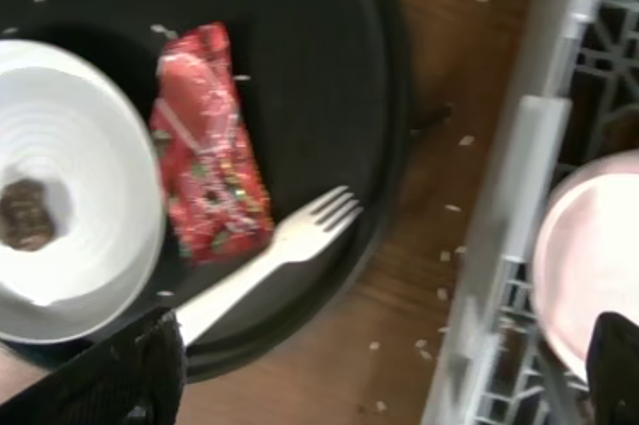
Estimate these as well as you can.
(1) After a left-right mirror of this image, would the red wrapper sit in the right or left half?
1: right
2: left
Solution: 1
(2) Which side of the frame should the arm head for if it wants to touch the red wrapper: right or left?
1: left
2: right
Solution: 1
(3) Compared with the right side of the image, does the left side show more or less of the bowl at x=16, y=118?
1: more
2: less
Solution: 1
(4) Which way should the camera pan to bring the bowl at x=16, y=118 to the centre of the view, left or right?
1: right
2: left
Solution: 2
